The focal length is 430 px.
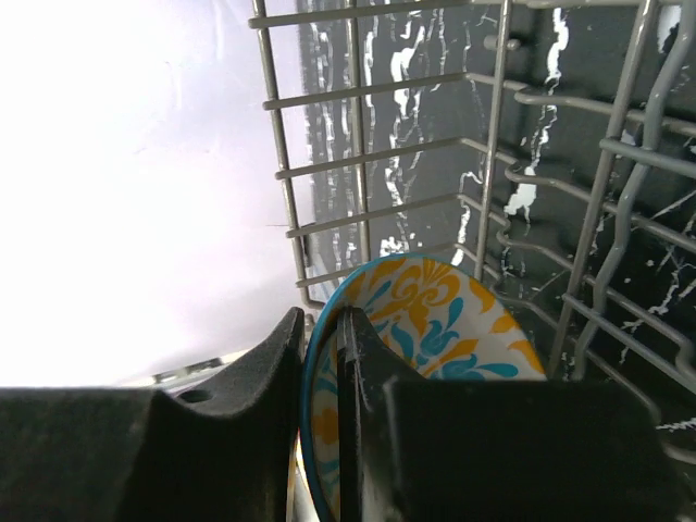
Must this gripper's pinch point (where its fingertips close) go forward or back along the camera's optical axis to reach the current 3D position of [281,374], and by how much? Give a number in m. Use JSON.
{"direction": "back", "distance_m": 0.065}

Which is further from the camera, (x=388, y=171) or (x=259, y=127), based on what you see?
(x=259, y=127)

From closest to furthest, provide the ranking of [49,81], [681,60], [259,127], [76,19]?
[681,60] → [76,19] → [49,81] → [259,127]

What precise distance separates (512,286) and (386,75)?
16.5 centimetres

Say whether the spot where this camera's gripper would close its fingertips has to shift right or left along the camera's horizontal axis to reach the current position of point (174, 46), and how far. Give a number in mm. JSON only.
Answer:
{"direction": "left", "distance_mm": 186}

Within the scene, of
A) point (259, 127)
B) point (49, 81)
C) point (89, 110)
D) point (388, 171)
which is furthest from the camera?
point (259, 127)

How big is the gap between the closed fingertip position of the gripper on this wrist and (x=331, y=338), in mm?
12

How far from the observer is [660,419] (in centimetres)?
14.3

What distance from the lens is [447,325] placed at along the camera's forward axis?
16.9cm

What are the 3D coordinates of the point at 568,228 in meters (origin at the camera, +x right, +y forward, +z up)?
(0.084, 0.163, 0.014)

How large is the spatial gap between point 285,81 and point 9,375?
2.264ft

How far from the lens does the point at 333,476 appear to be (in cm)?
12.3

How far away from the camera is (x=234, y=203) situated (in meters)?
0.644

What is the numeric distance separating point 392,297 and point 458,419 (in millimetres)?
134

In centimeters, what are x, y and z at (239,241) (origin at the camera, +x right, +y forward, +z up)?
(-17.8, 69.9, 3.8)

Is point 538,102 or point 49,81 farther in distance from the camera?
point 49,81

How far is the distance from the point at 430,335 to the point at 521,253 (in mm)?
62

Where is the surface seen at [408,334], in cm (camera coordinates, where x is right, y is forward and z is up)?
(2.4, 17.0, -2.8)

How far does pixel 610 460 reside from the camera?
0.101 feet

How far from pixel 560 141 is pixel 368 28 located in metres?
0.190

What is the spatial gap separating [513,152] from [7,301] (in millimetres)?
738

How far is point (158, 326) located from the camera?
775 mm

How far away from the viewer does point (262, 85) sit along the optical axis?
1.748ft

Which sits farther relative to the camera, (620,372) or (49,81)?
(49,81)

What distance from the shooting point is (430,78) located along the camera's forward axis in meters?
0.229

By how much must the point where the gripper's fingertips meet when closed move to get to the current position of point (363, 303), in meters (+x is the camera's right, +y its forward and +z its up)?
(0.014, 0.009, 0.002)

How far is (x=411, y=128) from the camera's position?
26.9 cm
